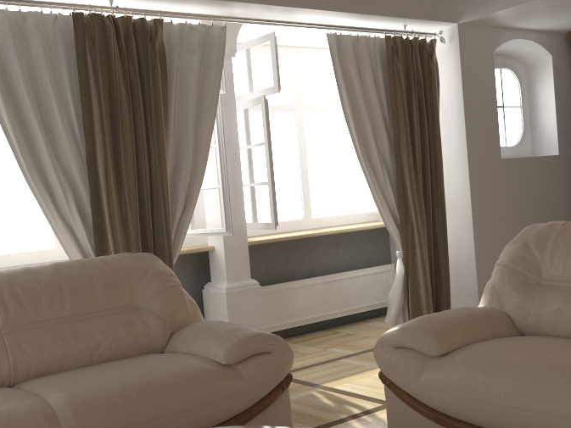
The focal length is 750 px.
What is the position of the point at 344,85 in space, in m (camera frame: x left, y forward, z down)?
(-0.41, 5.29, -0.90)

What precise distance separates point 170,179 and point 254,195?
103 cm

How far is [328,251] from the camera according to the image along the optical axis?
6138mm

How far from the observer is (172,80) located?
14.6 feet

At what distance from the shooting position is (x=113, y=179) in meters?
4.13

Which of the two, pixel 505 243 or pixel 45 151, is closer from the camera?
pixel 45 151

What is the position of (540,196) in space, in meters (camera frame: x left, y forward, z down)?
(-2.14, 6.39, -0.15)

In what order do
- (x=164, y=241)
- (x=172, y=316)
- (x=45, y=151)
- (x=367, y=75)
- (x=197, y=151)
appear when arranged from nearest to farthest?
1. (x=172, y=316)
2. (x=45, y=151)
3. (x=164, y=241)
4. (x=197, y=151)
5. (x=367, y=75)

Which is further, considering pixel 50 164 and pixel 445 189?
pixel 445 189

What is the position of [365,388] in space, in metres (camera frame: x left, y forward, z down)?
(-0.44, 4.20, 0.97)

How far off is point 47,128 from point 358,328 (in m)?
3.02

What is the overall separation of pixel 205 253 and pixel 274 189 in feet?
2.42

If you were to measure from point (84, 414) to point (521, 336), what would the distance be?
1.73m

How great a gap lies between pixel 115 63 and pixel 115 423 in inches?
85.6

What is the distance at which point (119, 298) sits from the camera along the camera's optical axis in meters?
3.40

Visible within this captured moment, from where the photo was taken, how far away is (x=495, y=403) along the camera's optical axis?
2.65 m

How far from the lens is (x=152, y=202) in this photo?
4.33 m

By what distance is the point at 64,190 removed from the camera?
159 inches

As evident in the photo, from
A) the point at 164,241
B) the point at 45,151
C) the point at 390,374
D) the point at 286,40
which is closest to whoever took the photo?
the point at 390,374

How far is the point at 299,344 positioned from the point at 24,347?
279 cm

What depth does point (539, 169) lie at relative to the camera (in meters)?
6.40

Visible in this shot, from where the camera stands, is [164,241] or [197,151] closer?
[164,241]

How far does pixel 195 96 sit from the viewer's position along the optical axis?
4.54 meters
